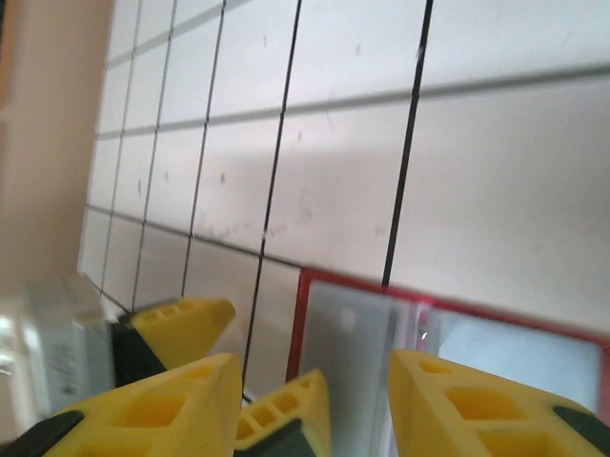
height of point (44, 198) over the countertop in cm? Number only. 4.2
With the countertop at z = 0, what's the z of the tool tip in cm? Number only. 9.8
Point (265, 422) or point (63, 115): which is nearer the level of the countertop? point (63, 115)
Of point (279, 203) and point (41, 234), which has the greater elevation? point (41, 234)
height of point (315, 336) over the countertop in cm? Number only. 0.0
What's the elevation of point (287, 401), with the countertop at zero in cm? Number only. 4.9
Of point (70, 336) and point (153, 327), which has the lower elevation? point (153, 327)
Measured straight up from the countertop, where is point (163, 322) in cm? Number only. 5.9
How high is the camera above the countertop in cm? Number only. 16.9
